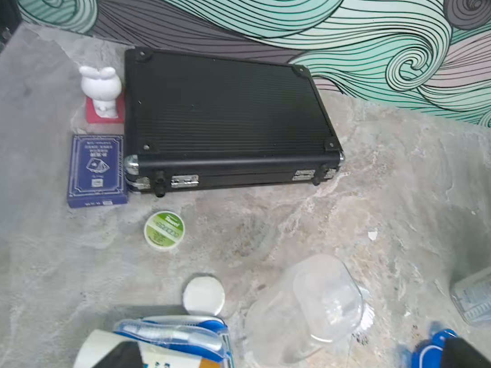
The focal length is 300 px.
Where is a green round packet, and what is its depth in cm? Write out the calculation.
Location: (164, 230)
Edges: (164, 210), (164, 250)
Apparent span = 250 - 210 = 40 px
True span ≈ 4.6 cm
Distance from the camera = focal length · true span / apparent span = 300 · 4.6 / 40 = 34.5 cm
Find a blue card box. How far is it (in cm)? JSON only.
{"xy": [96, 170], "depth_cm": 36.4}
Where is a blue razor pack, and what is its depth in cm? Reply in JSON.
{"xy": [173, 332], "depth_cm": 28.5}
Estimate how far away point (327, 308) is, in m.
0.25
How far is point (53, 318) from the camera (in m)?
0.30
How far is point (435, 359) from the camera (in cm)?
39.0
